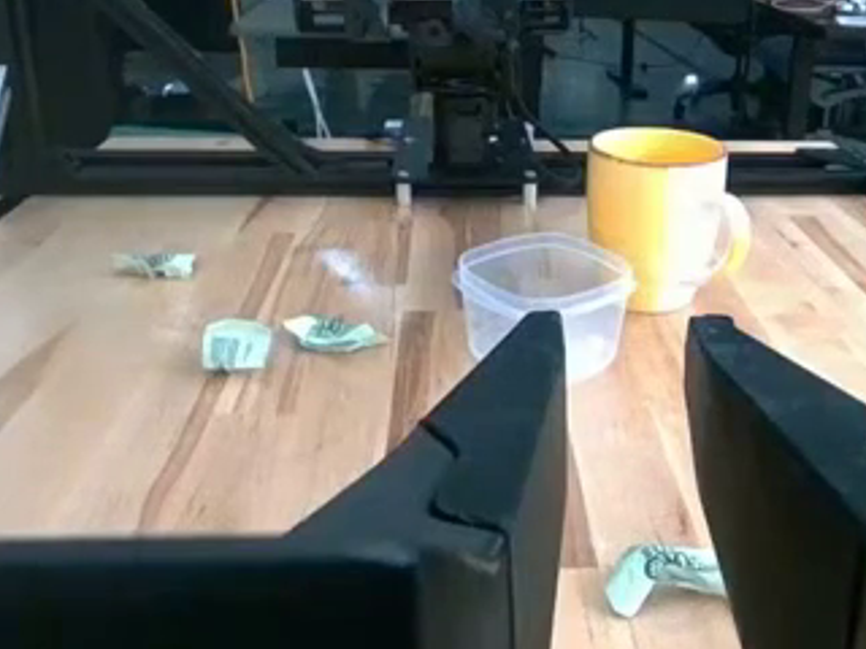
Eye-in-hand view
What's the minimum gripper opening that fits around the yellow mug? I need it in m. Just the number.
0.097
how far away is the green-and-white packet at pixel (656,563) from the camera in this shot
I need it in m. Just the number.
0.338
